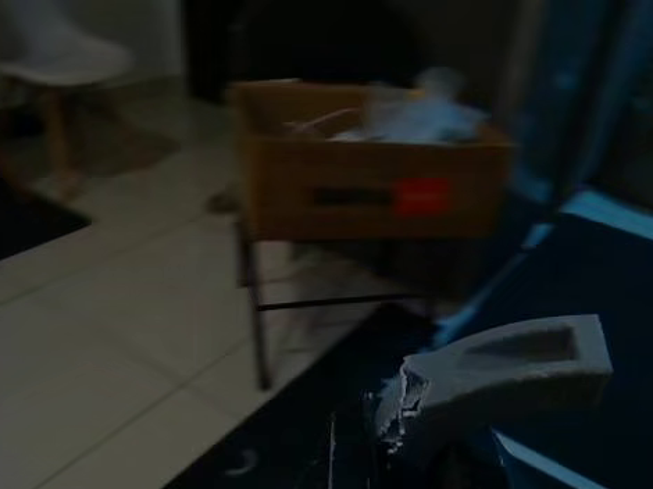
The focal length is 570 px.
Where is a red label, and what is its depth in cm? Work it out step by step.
Pixel: (418, 195)
Edges: (396, 197), (449, 197)
Size in pixels = 449 - 396 = 53 px
Actual size ≈ 9.2 cm
Depth = focal length × actual size / size in pixels = 570 × 9.2 / 53 = 98.9 cm
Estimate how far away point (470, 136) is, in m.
1.01
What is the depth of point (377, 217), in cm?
95.2
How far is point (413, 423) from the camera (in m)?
0.08
